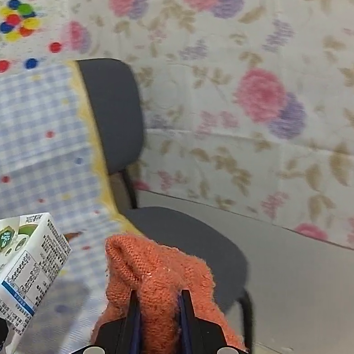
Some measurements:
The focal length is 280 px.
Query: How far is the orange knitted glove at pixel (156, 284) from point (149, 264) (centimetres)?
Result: A straight line from the orange knitted glove at pixel (156, 284) to point (149, 264) would be 1.3 centimetres long.
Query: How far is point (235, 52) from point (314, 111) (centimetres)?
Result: A straight line from point (235, 52) to point (314, 111) would be 19.6 centimetres long.
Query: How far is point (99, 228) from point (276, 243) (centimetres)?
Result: A straight line from point (99, 228) to point (276, 243) would be 39.3 centimetres long.
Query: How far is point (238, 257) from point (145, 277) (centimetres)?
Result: A straight line from point (238, 257) to point (145, 277) would be 30.8 centimetres long.
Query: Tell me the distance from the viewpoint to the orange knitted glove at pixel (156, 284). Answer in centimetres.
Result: The distance from the camera to the orange knitted glove at pixel (156, 284) is 10.5 centimetres.
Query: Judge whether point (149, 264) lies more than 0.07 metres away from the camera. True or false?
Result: true
